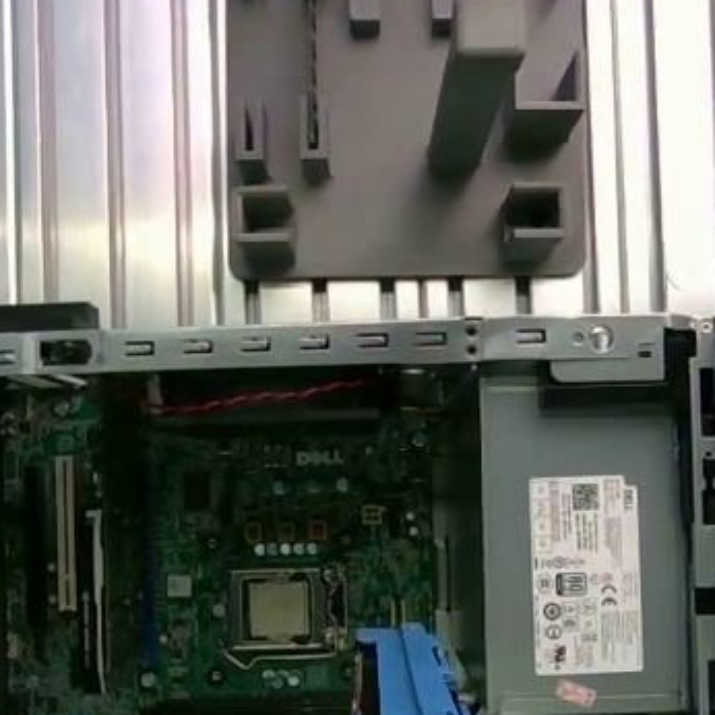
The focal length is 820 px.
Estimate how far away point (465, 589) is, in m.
0.398
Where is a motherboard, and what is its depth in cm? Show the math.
Location: (203, 561)
Edge pixels: (7, 605), (435, 600)
Span in pixels = √((435 - 7)² + (605 - 600)²) = 428 px
True span ≈ 24.3 cm
Depth = focal length · true span / span in pixels = 820 · 24.3 / 428 = 46.6 cm
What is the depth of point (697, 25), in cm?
48.1
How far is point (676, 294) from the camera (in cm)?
47.9
